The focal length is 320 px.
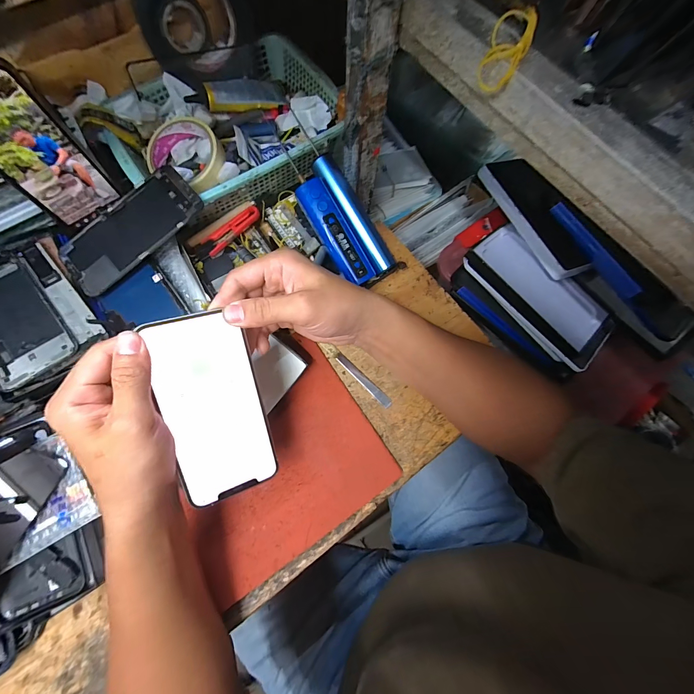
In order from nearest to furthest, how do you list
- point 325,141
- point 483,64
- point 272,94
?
point 483,64, point 325,141, point 272,94

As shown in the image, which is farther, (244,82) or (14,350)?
(244,82)

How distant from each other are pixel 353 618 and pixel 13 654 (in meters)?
0.37

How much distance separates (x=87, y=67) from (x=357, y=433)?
494 mm

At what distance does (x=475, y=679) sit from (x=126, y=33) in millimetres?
683

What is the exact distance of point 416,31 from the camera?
0.24m

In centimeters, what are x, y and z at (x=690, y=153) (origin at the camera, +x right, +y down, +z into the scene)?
(20.1, -11.4, 18.6)

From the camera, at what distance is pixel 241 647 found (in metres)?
0.46

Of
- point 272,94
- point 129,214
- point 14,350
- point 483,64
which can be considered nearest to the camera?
point 483,64

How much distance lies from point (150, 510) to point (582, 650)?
0.29 metres

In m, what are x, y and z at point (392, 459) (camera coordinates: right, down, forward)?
(0.050, 0.124, 0.348)

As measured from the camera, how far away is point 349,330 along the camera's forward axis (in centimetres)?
27.7

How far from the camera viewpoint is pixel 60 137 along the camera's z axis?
303 mm

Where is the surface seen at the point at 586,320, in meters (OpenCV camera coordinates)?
(0.281, -0.031, 0.371)

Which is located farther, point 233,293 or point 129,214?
point 129,214

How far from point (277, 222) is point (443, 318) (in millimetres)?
253

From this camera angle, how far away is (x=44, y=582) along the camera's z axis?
28.9 centimetres

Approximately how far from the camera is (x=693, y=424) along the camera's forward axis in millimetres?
422

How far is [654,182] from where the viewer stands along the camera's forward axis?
178 millimetres

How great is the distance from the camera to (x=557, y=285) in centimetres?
38.5

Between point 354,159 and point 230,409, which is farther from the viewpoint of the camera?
point 354,159

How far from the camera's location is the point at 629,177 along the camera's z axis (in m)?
0.18

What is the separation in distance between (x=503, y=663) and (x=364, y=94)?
0.46 m
